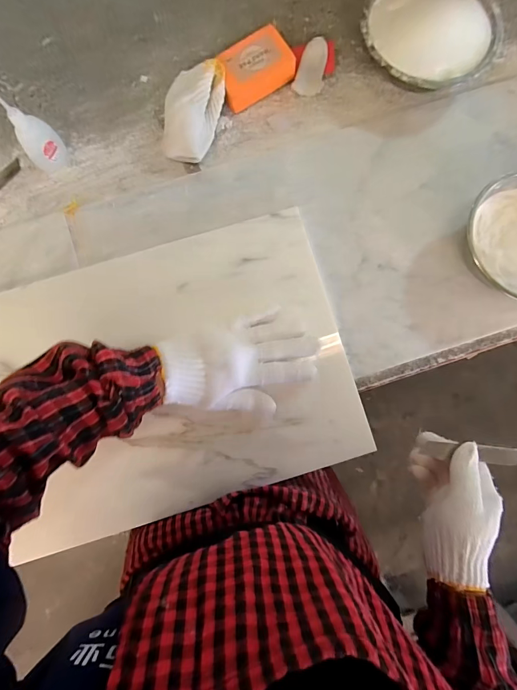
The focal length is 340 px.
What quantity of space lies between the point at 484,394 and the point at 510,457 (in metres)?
1.084

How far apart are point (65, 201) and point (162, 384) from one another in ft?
0.916

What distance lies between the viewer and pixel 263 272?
399 mm

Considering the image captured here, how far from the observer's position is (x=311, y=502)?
367 millimetres

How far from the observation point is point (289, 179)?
42.1 cm

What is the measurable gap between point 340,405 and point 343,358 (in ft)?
0.177

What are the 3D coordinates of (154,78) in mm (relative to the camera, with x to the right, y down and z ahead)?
(-136, -351, 443)

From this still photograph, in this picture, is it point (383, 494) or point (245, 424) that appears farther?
point (383, 494)

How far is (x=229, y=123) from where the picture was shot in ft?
1.402

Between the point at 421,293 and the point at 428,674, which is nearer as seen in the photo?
the point at 428,674

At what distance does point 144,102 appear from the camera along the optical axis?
438 millimetres

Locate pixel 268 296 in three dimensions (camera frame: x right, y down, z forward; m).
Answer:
(0.012, -0.057, 0.393)

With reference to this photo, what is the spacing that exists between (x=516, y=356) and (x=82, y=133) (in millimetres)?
1459

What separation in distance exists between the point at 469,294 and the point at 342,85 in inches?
12.47

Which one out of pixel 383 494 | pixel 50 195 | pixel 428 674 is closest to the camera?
pixel 428 674

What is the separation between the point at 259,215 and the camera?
1.372 feet

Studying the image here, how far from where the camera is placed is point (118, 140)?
43.3cm

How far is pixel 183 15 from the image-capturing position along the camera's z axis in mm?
449

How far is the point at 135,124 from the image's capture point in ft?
1.426

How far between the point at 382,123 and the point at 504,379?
1.180 metres

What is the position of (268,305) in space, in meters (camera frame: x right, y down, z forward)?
(0.012, -0.045, 0.389)

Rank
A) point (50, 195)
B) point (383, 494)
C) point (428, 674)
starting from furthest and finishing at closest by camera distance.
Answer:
point (383, 494) > point (50, 195) > point (428, 674)
